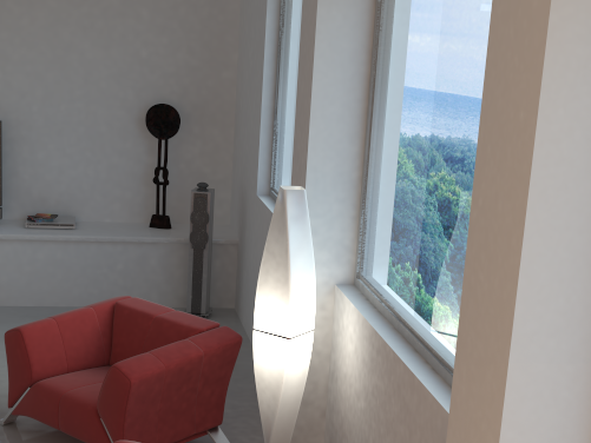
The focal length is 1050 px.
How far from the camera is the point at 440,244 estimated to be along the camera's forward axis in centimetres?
439

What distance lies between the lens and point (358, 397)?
513 centimetres

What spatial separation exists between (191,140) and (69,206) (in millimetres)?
1280

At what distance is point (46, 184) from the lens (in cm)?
951

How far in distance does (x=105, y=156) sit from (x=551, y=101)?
23.8 feet

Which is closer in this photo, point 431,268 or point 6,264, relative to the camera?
point 431,268

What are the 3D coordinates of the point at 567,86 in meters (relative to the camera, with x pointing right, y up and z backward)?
(0.69, 0.34, -2.70)

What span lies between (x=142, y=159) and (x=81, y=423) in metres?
4.12

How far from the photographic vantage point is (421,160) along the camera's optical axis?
467 cm

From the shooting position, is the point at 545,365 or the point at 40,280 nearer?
the point at 545,365

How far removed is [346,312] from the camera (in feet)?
17.7

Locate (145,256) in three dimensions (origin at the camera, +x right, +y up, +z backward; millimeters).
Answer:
(-1323, -308, -9197)

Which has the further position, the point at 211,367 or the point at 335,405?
the point at 211,367

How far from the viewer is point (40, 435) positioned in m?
6.36

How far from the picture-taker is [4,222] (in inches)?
369

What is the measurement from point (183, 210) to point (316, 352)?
431 centimetres

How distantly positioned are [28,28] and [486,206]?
23.1 feet

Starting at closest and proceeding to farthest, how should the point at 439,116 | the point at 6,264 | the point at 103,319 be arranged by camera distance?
the point at 439,116 → the point at 103,319 → the point at 6,264

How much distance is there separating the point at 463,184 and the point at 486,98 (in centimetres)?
113

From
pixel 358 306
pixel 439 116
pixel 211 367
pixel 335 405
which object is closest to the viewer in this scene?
pixel 439 116

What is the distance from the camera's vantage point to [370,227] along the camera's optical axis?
215 inches

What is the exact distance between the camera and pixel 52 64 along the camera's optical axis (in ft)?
30.5

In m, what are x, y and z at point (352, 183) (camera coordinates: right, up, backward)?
(0.30, 0.20, -5.57)
